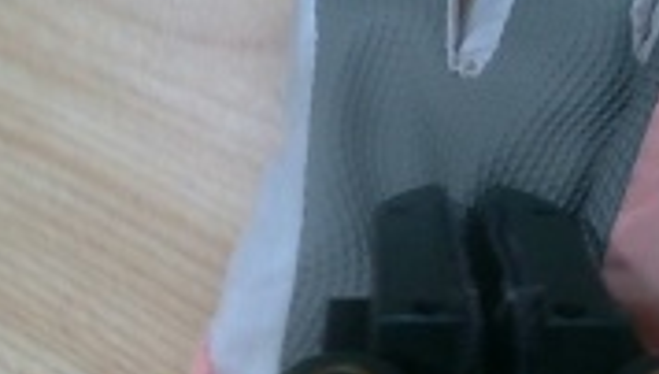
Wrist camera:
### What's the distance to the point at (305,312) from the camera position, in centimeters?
around 9.6 centimeters

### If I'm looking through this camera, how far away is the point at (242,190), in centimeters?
around 13.8 centimeters

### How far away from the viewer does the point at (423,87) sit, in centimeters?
around 11.3 centimeters

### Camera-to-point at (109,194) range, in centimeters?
around 14.1 centimeters

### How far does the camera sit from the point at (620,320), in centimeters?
around 7.4 centimeters

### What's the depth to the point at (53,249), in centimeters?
around 13.8 centimeters

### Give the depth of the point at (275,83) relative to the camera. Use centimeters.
around 14.5 centimeters

